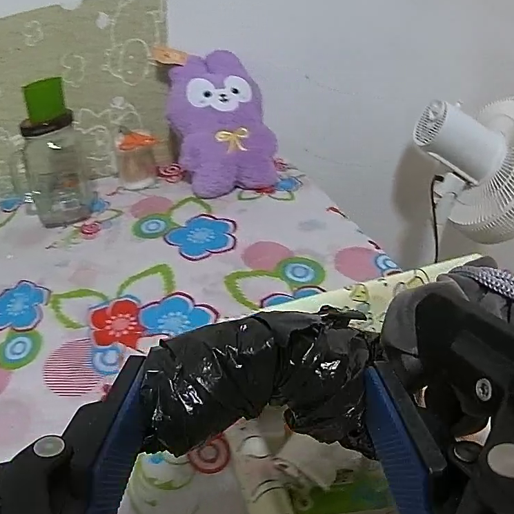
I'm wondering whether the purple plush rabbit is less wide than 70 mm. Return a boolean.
false
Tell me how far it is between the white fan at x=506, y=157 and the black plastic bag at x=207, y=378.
724 mm
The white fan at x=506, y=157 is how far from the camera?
635 mm
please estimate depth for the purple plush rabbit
542 mm
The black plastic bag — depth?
103 mm
